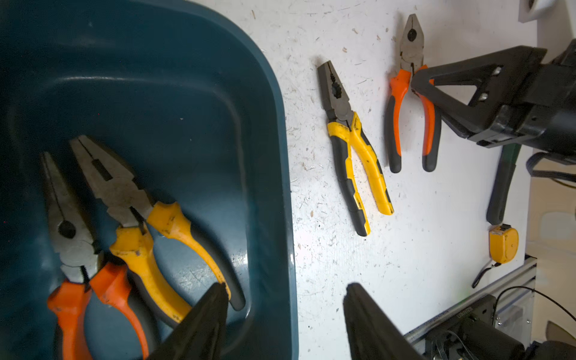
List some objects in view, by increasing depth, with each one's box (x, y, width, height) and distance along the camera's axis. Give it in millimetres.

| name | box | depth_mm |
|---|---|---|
| yellow and black pliers | [70, 135, 176, 192] | 130 |
| dark blue plastic bin | [0, 0, 298, 360] | 151 |
| black tool handle | [190, 224, 56, 87] | 169 |
| yellow and black pliers | [318, 61, 76, 175] | 201 |
| black tool handle | [330, 136, 40, 100] | 204 |
| black tool handle | [420, 96, 22, 76] | 219 |
| black tool handle | [384, 96, 18, 77] | 232 |
| black tool handle | [486, 162, 30, 63] | 346 |
| yellow tape measure | [489, 224, 30, 40] | 349 |

